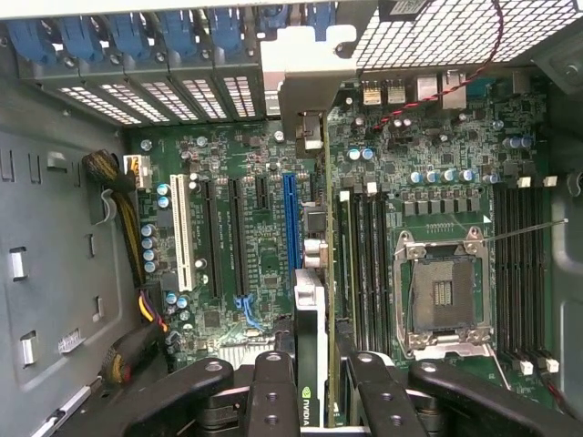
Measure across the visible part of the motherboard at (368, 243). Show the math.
Real size ≈ 31.1 cm
Edge pixels: (142, 242), (544, 245)
Size in pixels = √((544 - 142)² + (245 - 242)²) = 402 px
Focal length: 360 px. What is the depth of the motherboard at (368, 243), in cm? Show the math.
Depth = focal length · real size / size in pixels = 360 · 31.1 / 402 = 27.9 cm
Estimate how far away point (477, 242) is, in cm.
28.0
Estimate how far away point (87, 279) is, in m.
0.210
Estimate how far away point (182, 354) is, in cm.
28.1
